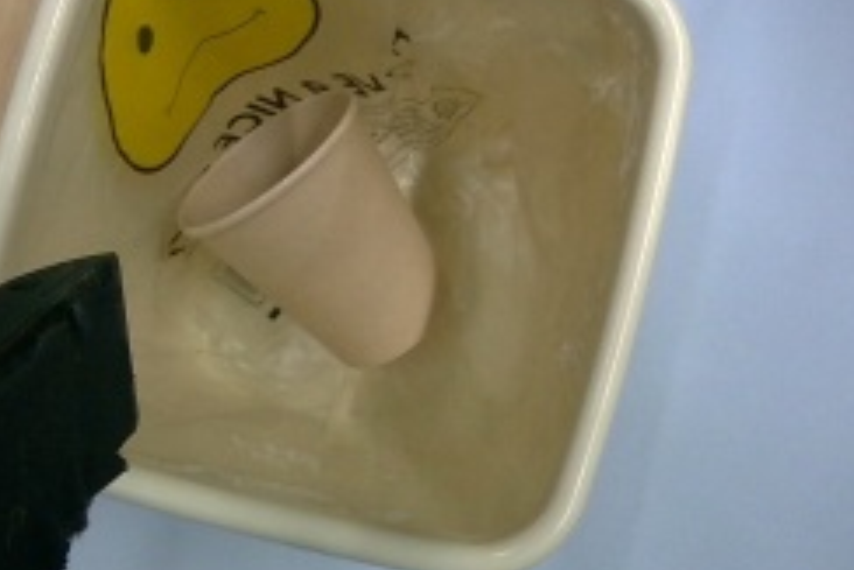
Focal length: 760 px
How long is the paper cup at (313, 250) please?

0.093 m

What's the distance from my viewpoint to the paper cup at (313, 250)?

0.248 m

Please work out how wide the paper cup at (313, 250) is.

0.063 m

